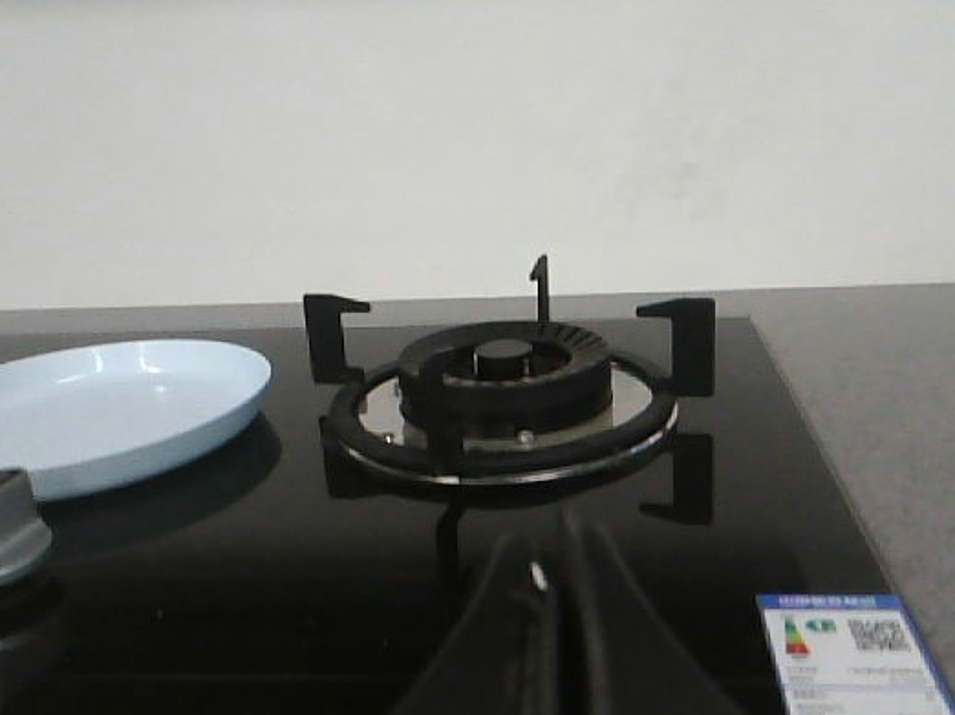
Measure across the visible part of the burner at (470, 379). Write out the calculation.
Real size: about 19.4 cm
Endpoints: (335, 399), (712, 346)
Apparent size = sqrt((712 - 335)^2 + (399 - 346)^2) = 381 px
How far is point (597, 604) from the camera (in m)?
0.092
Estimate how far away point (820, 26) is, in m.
0.660
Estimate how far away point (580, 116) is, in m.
0.691
